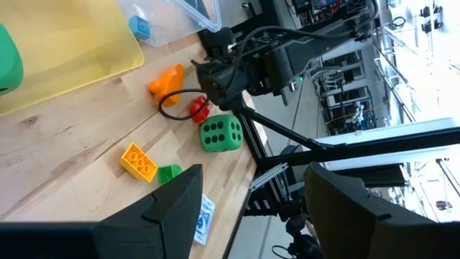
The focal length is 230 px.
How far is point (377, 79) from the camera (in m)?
4.662
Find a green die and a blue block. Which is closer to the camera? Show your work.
Green die: pixel (221, 132), depth ≈ 53.1 cm
Blue block: pixel (139, 26), depth ≈ 42.5 cm
Depths: 42.5 < 53.1
Answer: blue block
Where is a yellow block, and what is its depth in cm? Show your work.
Position in the image: (136, 162)
Edges: (131, 173), (146, 156)
Size in pixels = √((146 - 131)² + (173 - 156)²) = 23 px
Actual size ≈ 3.4 cm
Distance = focal length × actual size / size in pixels = 230 × 3.4 / 23 = 34.0 cm
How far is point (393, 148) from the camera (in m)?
0.620
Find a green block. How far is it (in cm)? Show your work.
Position in the image: (168, 172)
Edges: (158, 178), (177, 165)
Size in pixels = √((177 - 158)² + (178 - 165)²) = 23 px
Actual size ≈ 4.2 cm
Distance = focal length × actual size / size in pixels = 230 × 4.2 / 23 = 42.0 cm
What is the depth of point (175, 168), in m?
0.425
